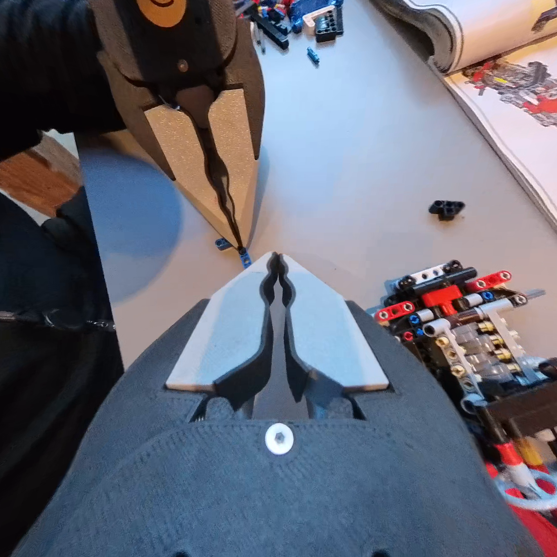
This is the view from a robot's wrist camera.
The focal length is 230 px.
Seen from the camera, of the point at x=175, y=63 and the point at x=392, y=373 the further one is the point at x=175, y=63.
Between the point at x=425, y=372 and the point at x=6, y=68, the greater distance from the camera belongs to the point at x=6, y=68.
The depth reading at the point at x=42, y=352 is 20 cm.
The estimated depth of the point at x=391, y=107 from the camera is 23 cm.
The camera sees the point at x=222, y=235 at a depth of 18 cm.
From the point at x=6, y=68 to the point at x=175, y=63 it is 20 cm.
